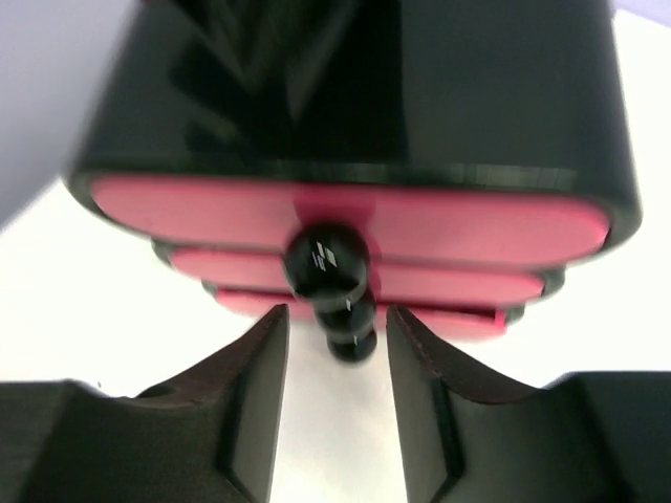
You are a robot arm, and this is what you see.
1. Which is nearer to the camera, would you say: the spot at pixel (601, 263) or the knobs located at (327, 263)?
the knobs located at (327, 263)
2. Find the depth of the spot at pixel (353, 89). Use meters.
~0.127 meters
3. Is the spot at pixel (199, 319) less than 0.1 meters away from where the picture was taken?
no
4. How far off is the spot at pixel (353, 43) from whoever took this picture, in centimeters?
~13.3 centimeters
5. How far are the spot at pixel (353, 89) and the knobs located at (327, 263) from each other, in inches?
~2.2 inches
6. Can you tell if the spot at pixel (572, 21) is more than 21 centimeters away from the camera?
no
